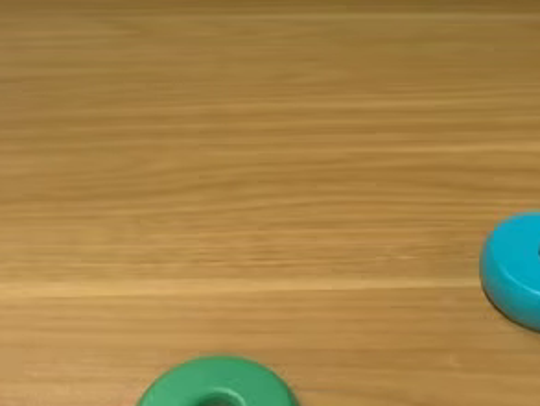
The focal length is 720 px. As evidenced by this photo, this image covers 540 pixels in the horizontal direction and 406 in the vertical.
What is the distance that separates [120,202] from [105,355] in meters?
0.10

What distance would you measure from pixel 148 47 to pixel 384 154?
0.636 feet

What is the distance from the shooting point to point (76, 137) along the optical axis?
0.41m

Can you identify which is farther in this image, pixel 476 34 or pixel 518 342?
pixel 476 34

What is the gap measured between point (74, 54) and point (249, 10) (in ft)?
0.44

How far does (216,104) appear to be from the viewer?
438mm

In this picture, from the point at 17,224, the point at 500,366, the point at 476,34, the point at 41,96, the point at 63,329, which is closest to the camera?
the point at 500,366

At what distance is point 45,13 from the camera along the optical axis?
1.792 ft

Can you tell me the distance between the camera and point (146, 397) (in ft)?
0.79

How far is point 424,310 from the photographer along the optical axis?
296 mm

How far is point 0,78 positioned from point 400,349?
1.038 feet

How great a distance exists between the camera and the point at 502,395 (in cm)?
25.9

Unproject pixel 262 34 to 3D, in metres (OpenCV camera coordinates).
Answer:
(-0.004, -0.115, 0.518)

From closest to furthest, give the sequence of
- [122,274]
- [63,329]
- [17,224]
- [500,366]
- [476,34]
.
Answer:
[500,366] → [63,329] → [122,274] → [17,224] → [476,34]

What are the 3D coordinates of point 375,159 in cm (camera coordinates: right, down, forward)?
(5.7, -2.3, 38.9)

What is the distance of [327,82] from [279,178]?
10.8 centimetres

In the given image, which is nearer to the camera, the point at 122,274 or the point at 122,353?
the point at 122,353

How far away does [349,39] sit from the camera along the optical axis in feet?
1.67

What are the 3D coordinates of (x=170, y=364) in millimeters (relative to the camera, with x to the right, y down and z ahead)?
(-38, 62, 275)

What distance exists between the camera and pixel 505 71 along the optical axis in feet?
1.55

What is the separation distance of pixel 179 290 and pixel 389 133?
0.17 meters

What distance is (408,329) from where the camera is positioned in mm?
287

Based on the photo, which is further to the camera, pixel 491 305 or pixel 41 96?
pixel 41 96
